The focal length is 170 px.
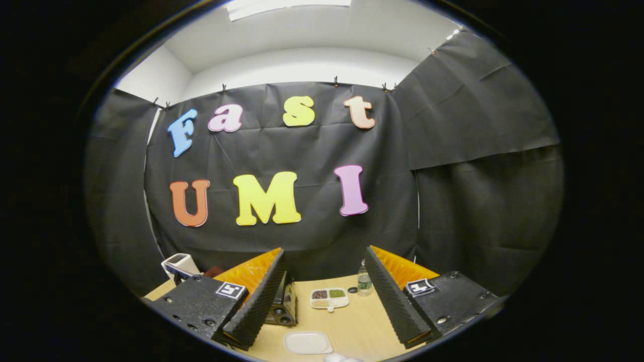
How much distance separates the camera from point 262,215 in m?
0.793

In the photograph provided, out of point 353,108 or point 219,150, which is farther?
point 353,108

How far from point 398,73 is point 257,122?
139.5cm

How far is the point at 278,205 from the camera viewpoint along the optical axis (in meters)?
0.816

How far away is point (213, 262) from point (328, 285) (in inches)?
26.85

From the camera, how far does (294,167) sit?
2.799 ft

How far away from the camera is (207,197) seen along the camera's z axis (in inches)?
28.50

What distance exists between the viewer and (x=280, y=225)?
2.633 ft

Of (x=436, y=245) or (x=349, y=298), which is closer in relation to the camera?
(x=349, y=298)

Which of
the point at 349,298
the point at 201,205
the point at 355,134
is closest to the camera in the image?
the point at 349,298

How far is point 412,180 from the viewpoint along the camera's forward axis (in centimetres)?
95.2

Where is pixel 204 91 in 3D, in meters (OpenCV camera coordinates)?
(-0.929, -0.824, 0.782)

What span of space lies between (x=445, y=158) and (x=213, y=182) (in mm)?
1260

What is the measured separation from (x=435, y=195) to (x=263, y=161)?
1.007 m

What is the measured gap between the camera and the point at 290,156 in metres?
0.851

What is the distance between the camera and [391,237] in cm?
90.0

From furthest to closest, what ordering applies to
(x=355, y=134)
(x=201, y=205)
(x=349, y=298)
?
(x=355, y=134) > (x=201, y=205) > (x=349, y=298)

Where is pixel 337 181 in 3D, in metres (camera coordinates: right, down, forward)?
(0.079, -0.019, 0.882)

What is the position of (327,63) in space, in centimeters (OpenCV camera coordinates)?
(4.0, -115.6, 98.6)

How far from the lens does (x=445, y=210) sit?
2.308ft

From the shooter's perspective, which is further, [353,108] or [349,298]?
[353,108]

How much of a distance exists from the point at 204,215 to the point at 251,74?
1188 mm

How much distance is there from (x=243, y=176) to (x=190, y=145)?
0.452 m
